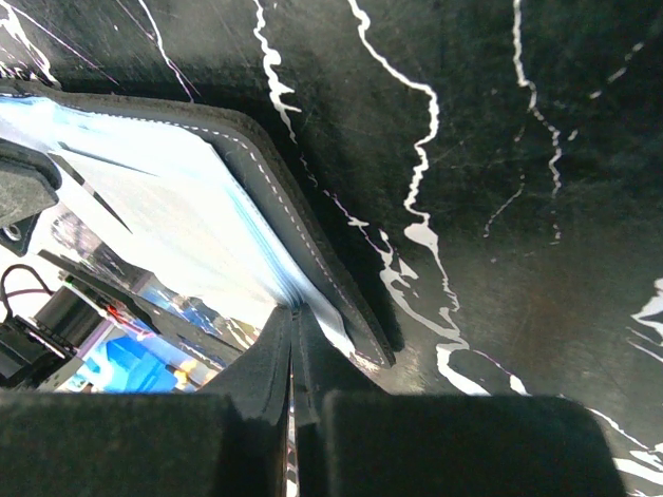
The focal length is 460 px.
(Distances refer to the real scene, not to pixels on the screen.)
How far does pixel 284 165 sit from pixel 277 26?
0.086ft

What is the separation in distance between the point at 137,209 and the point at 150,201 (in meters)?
0.02

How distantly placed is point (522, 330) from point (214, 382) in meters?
0.06

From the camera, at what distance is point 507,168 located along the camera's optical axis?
0.07 meters

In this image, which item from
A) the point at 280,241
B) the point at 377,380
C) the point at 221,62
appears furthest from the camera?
the point at 377,380

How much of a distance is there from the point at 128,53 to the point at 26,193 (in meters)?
0.08

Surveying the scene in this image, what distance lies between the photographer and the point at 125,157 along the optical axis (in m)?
0.11

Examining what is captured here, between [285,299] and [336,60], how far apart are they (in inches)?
3.22

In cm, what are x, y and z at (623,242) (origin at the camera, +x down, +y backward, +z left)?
(-0.1, -6.6, -4.0)

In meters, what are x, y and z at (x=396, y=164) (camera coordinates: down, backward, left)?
(-0.014, -0.078, -0.011)

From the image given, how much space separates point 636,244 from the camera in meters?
0.07

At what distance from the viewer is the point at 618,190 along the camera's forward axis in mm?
60

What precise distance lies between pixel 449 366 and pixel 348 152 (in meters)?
0.08

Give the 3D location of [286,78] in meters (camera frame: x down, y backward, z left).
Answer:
(-0.028, -0.075, 0.007)

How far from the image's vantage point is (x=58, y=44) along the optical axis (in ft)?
0.34

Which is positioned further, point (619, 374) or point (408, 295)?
point (408, 295)

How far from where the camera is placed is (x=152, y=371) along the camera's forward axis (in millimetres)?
862

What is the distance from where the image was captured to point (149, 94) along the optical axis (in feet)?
0.33

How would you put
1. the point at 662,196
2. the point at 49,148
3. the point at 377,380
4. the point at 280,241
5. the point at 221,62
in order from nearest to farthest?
the point at 662,196 → the point at 221,62 → the point at 280,241 → the point at 49,148 → the point at 377,380

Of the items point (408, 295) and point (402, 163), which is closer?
point (402, 163)

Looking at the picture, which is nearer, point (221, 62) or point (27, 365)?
point (221, 62)

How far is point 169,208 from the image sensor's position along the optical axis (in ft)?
0.41

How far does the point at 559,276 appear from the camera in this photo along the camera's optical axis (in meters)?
0.08
